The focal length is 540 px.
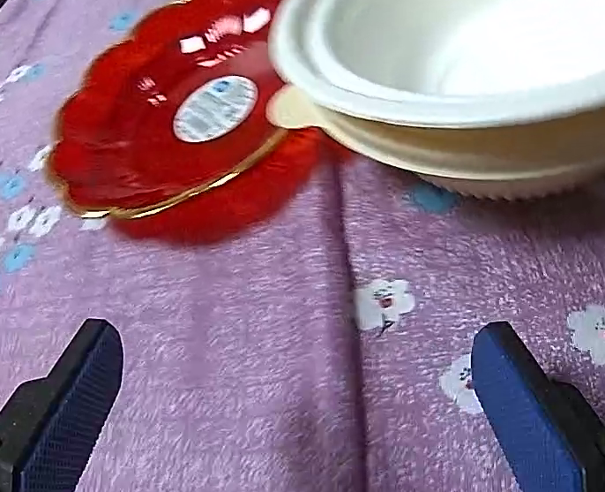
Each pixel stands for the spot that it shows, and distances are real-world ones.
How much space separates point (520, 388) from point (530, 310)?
0.064m

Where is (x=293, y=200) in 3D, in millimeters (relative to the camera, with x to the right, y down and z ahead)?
(-4, -17, 205)

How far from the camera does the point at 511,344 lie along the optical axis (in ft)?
0.350

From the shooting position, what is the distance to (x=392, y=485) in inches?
5.43

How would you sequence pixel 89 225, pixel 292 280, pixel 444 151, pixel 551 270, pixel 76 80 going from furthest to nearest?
pixel 76 80, pixel 89 225, pixel 292 280, pixel 551 270, pixel 444 151

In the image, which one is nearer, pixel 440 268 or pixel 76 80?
pixel 440 268

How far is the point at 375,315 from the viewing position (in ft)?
0.558

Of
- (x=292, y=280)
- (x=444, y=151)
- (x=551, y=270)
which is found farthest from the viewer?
(x=292, y=280)

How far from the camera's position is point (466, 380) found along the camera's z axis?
0.482 feet

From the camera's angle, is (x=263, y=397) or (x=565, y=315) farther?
(x=263, y=397)

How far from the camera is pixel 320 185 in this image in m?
0.203

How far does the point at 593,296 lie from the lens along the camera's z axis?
0.144 metres

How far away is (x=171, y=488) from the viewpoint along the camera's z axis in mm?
158

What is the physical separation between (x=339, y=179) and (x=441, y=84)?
5.8cm

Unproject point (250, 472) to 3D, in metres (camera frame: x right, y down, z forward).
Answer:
(-0.015, 0.069, 0.153)

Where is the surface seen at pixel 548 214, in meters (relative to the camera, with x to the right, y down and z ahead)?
(0.081, -0.009, 0.166)

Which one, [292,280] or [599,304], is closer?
[599,304]

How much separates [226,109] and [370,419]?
0.540ft

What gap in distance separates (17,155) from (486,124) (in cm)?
30.5

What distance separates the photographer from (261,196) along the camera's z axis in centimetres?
21.2

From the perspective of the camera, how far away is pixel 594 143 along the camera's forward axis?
11.7 cm

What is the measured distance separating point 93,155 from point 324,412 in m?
0.178

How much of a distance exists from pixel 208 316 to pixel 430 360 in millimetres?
81
